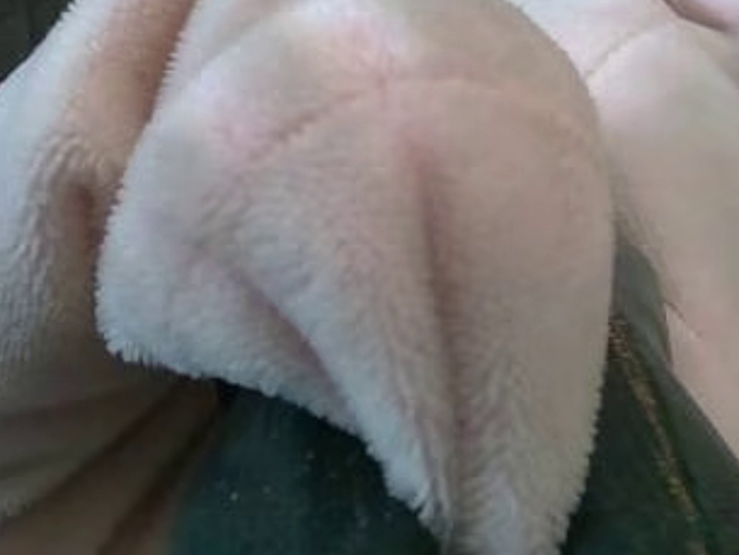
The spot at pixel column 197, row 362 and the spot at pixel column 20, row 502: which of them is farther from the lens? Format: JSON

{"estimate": "spot at pixel column 20, row 502"}

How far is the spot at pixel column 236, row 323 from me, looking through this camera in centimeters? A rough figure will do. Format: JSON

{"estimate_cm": 6}

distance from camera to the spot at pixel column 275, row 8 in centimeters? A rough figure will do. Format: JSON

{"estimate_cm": 7}

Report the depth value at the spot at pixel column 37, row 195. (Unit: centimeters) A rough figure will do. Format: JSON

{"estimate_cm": 7}

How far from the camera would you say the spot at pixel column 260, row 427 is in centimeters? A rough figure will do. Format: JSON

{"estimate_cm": 7}

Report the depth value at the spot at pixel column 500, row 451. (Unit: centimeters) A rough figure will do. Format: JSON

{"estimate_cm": 6}

